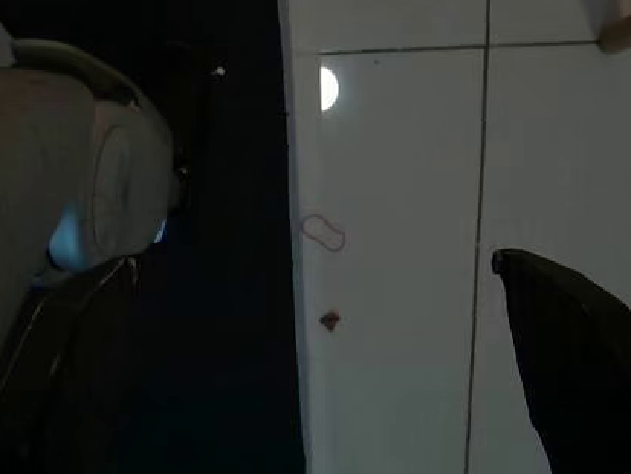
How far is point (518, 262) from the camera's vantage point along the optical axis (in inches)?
4.32

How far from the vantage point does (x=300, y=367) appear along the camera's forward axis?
2.413 feet

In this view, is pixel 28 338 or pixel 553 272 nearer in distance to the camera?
pixel 28 338

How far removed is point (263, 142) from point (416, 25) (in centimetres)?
19.7

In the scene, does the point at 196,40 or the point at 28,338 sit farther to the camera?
the point at 196,40

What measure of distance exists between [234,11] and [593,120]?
398mm

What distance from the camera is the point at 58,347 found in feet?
0.25

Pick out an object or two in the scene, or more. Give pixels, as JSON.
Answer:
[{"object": "dark mat", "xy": [226, 332]}]

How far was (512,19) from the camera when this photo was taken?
63.6 centimetres

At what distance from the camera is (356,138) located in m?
0.66

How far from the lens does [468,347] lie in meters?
0.75

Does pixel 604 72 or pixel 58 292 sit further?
pixel 604 72

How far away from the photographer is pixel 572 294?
0.09m

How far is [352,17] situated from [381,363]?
1.288 feet

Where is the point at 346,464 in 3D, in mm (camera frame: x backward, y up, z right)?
(-784, -275, 35)

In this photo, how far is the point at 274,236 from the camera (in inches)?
26.79

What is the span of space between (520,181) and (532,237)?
0.07 metres

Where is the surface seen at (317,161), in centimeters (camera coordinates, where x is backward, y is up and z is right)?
(-65.9, 8.1, 0.1)
